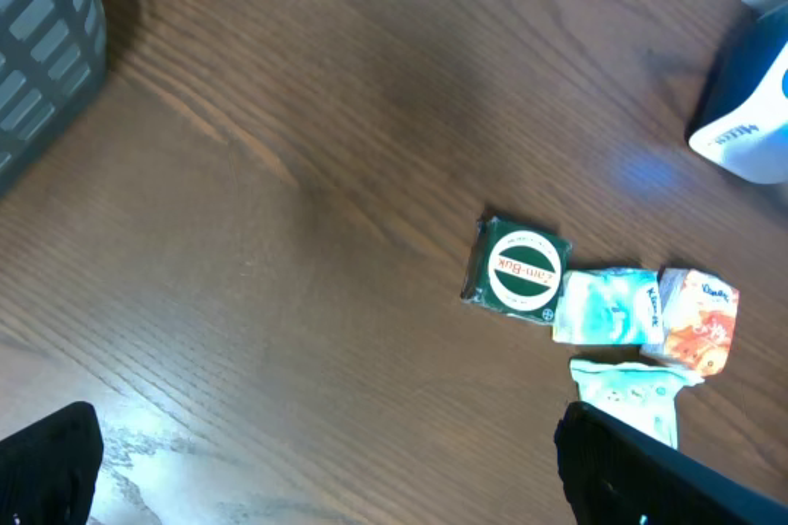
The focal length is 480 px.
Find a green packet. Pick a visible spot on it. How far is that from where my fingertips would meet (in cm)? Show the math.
Where the fingertips would meet: at (320, 431), depth: about 9.5 cm
Green packet: at (517, 264), depth: about 33.0 cm
Forward = object depth - fingertip depth = 33.0 - 9.5 = 23.5 cm
Right of the fingertips: about 13.5 cm
Down from the fingertips: about -3.3 cm
Total distance = sqrt(forward^2 + right^2 + down^2) = sqrt(23.5^2 + 13.5^2 + (-3.3)^2) = 27.3 cm
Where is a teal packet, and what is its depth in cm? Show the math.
Pixel: (607, 314)
Edges: (558, 306), (660, 306)
Apparent size = 660 - 558 = 102 px
True size: about 7.5 cm
Distance from the camera = focal length * true size / apparent size = 480 * 7.5 / 102 = 35.3 cm
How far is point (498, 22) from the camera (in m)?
0.373
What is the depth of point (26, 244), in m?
0.308
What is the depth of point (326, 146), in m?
0.343
